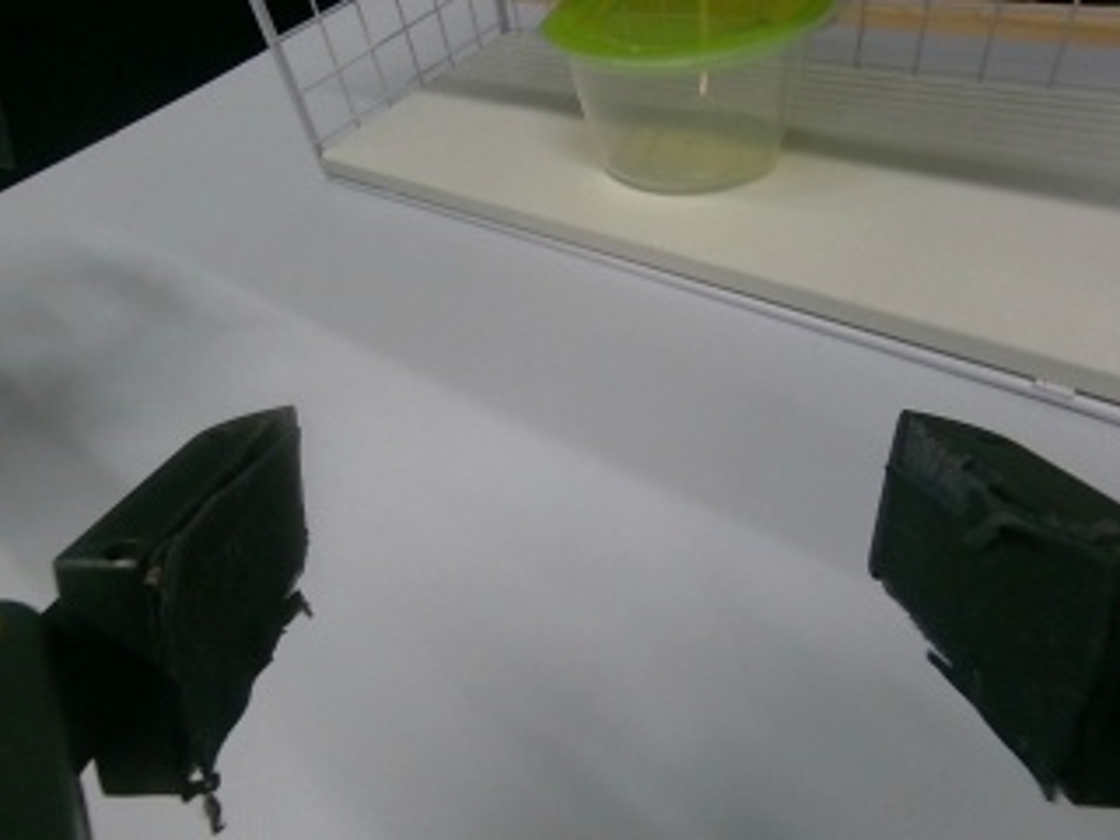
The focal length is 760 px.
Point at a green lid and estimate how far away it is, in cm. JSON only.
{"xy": [642, 43], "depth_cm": 25.8}
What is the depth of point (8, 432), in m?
0.304
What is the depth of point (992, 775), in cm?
15.5
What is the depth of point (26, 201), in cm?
46.3
